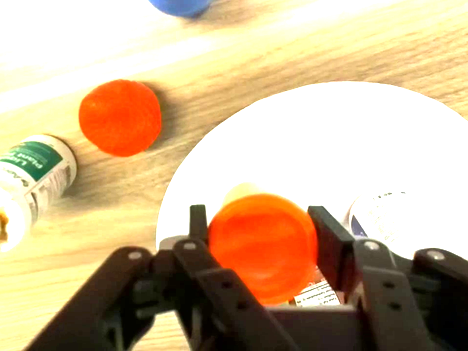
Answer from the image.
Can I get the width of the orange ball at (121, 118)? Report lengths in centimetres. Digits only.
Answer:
4.3
